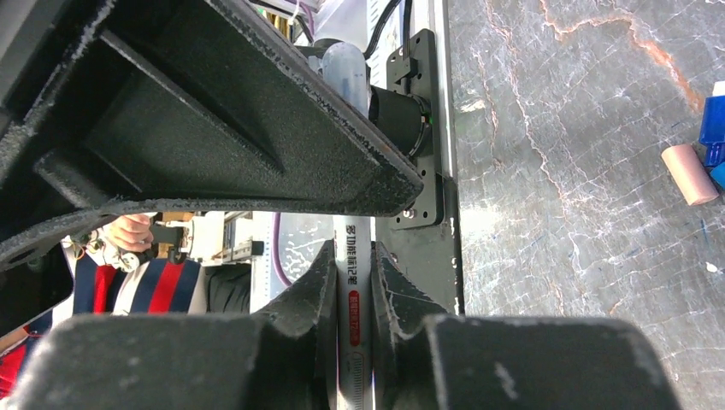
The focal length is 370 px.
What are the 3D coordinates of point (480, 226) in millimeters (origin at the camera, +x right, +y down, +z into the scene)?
(98, 17, 301)

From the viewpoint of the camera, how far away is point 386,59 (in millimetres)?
429

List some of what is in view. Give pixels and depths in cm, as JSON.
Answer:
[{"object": "pink cap", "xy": [689, 173], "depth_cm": 18.3}]

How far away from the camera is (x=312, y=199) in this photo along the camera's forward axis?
0.10 m

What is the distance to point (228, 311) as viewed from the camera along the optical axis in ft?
2.93

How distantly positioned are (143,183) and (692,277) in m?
0.25

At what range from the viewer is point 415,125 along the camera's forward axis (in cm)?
34.0

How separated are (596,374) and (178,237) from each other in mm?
1041

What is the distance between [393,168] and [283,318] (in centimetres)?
4.7

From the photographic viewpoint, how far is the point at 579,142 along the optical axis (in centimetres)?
24.0

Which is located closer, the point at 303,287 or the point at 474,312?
the point at 303,287

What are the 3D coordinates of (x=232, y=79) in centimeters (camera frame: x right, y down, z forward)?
(-3.2, -3.2, 9.1)

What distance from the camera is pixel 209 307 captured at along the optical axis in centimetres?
97.9

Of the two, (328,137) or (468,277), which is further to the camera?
(468,277)

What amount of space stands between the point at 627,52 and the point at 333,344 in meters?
0.25

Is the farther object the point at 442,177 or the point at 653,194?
the point at 442,177

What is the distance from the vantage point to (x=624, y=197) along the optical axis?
0.704ft

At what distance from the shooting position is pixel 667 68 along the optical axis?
20.3 cm
